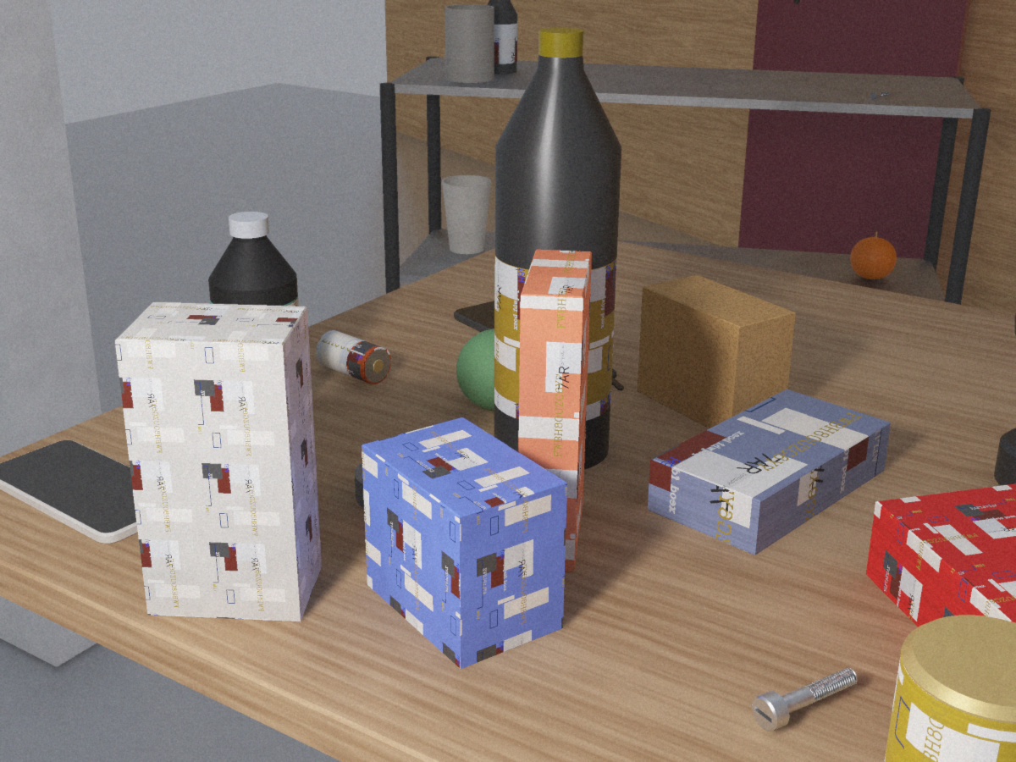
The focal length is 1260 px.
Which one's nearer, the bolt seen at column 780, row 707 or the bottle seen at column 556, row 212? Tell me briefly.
I'd say the bolt.
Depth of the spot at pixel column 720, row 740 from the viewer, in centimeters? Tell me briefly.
The spot at pixel column 720, row 740 sits about 65.0 centimeters away.
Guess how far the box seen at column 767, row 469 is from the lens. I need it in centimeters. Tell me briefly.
I'd say 84.6 centimeters.
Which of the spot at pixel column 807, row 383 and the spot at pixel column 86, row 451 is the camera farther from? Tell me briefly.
The spot at pixel column 807, row 383 sits farther back.
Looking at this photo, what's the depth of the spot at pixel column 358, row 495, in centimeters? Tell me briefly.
Somewhere near 87.8 centimeters.
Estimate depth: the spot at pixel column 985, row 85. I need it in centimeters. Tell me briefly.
It's 314.0 centimeters away.
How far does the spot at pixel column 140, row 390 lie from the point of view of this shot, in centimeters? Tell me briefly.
Estimated at 69.3 centimeters.
